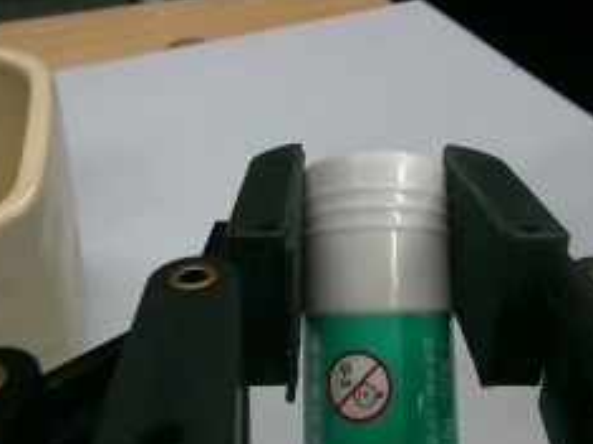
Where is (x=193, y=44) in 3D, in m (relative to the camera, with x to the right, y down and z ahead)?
(-0.082, -0.143, 0.444)

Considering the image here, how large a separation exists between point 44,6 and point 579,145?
1.669 meters

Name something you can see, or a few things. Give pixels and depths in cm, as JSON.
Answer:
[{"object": "white ribbed cap", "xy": [377, 293], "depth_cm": 8.7}]

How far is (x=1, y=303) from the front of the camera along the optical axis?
0.161 m

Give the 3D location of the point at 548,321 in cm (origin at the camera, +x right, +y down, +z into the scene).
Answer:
(3.4, 1.3, 7.1)

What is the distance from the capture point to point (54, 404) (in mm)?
69

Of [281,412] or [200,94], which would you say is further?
[200,94]

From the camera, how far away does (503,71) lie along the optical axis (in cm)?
47.3

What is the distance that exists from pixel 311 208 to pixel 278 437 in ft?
0.525

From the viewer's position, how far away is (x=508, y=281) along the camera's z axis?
2.85 inches

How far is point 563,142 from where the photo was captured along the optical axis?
0.408 meters

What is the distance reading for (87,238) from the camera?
0.278m

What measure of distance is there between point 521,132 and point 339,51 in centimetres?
15.9

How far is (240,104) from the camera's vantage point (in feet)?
1.231

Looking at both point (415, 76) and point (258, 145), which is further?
point (415, 76)

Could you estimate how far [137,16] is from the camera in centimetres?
46.3

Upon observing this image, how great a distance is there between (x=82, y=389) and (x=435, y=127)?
0.359 m

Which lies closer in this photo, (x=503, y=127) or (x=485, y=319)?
(x=485, y=319)
